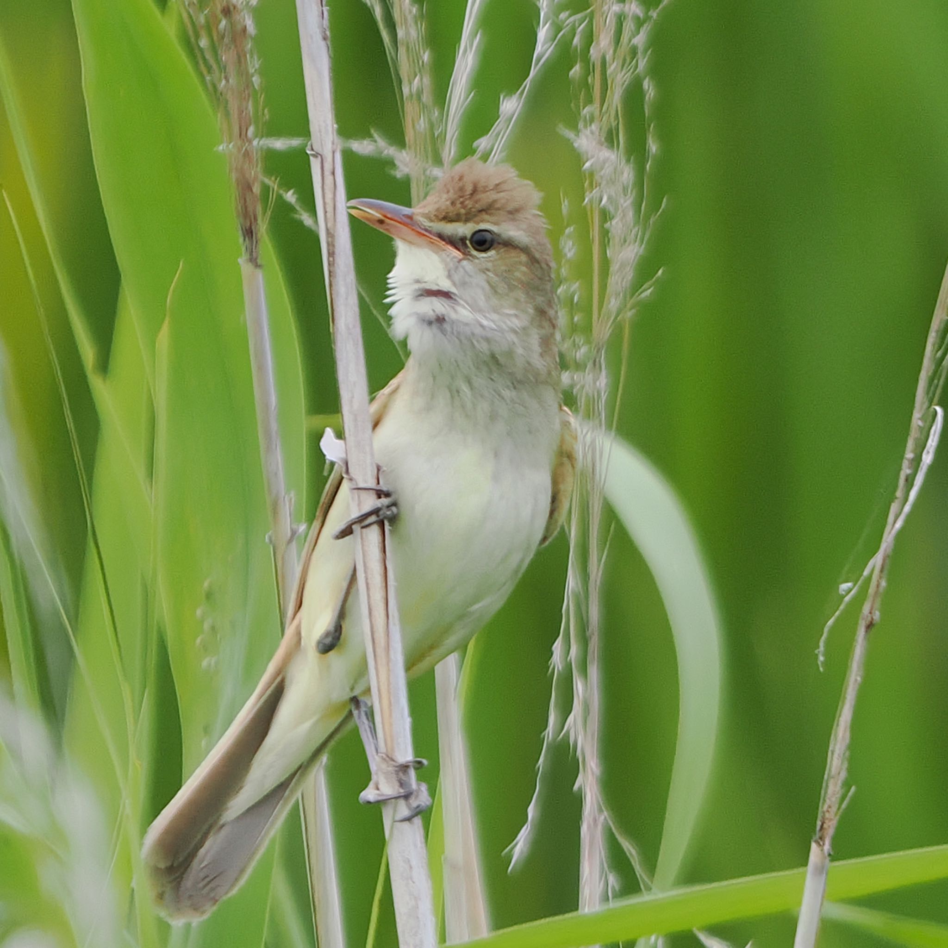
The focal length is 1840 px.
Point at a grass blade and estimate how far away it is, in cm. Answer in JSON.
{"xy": [688, 634], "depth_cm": 42.4}
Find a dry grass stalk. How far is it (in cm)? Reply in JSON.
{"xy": [588, 378], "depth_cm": 40.9}
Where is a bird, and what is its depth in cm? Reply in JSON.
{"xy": [438, 494], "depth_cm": 40.8}
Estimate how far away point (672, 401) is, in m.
0.519
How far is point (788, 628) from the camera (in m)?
0.530
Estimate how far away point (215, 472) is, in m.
0.409
